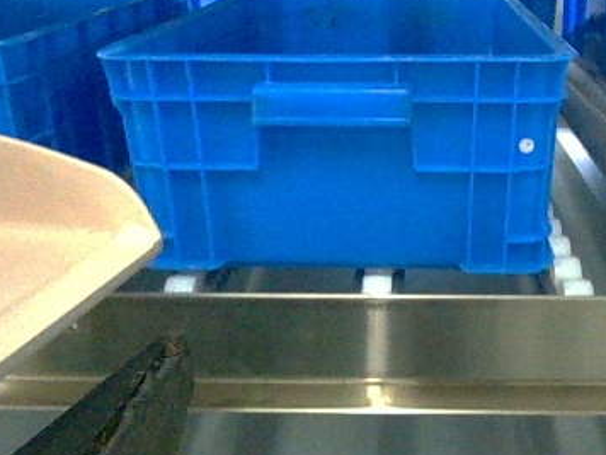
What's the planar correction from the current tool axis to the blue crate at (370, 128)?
left 38mm, down 113mm
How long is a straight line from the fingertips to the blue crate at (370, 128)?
369mm
